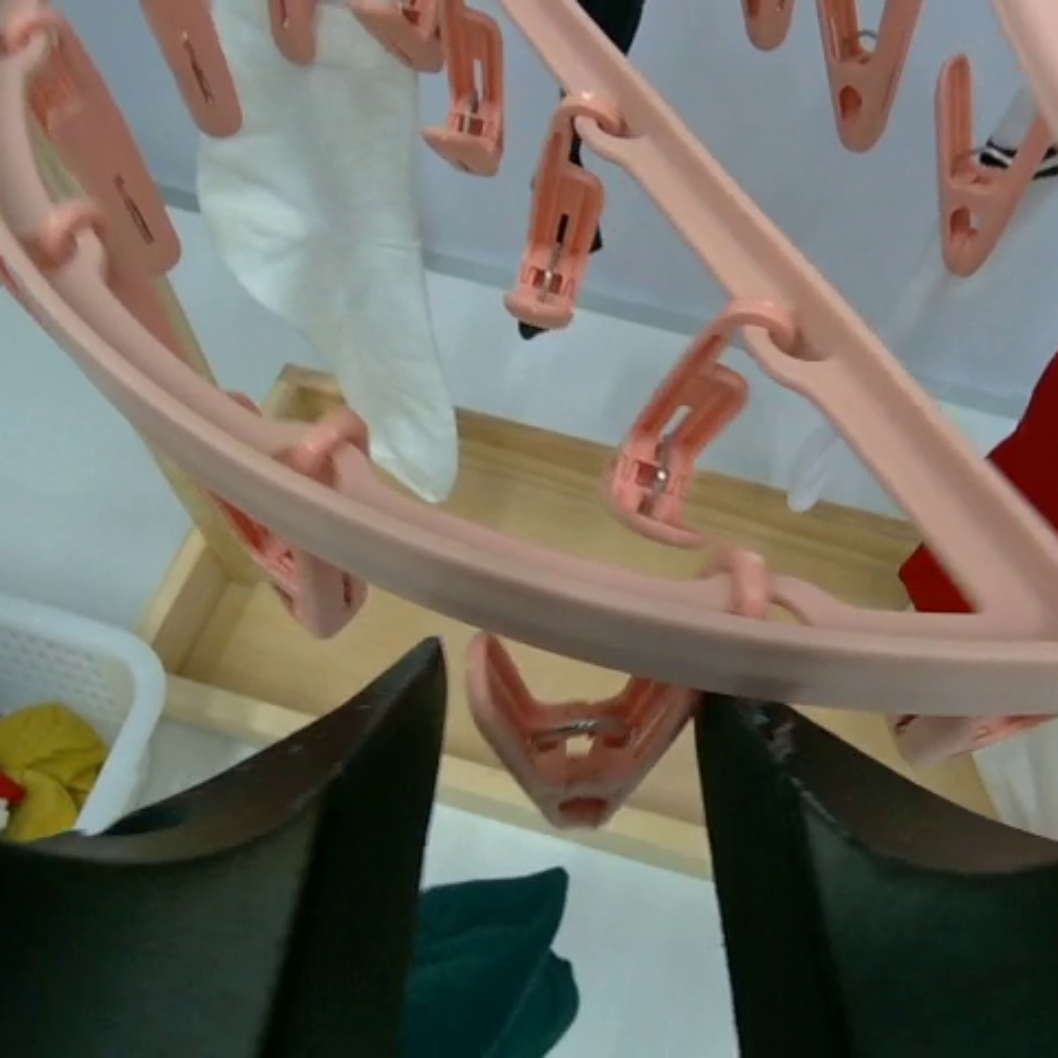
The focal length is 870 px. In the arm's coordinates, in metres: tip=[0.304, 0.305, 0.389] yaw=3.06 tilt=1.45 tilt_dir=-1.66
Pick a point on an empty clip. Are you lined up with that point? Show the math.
Empty clip: pixel (578, 752)
Spot straight below the gripper: (543, 947)
Error right in the image ≈ 0.002 m
Error up in the image ≈ -0.019 m (measured in the arm's xy plane; from this camera angle, the point appears above the landing spot)
Image right, in the arm's axes = (cos(yaw), sin(yaw)) = (cos(3.06), sin(3.06)) = (-0.997, 0.082)
Image up, in the arm's axes = (-sin(yaw), cos(yaw)) = (-0.082, -0.997)
Move = error right × image right + error up × image up = 0.002 × (-0.997, 0.082) + (-0.019) × (-0.082, -0.997) = (0.000, 0.019) m
Goal = tip + move = (0.304, 0.305) + (0.000, 0.019) = (0.304, 0.324) m
Length of the move = √(0.000² + 0.019²) = 0.019 m
Lined up (within 0.02 m)? 0.019 < 0.02, so yes
